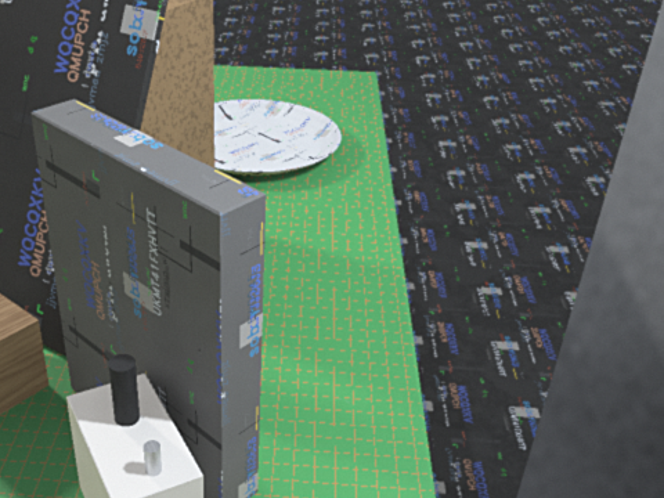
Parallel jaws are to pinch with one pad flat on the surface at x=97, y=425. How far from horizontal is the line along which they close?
approx. 90 degrees
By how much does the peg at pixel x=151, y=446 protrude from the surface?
approx. 1.3 cm
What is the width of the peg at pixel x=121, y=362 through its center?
approx. 1.1 cm
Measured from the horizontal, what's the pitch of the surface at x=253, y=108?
approx. 34 degrees
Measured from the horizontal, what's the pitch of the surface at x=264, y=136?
approx. 0 degrees
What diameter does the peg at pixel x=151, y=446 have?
approx. 0.7 cm
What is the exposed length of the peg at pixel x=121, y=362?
approx. 3.0 cm
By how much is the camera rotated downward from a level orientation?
approx. 32 degrees
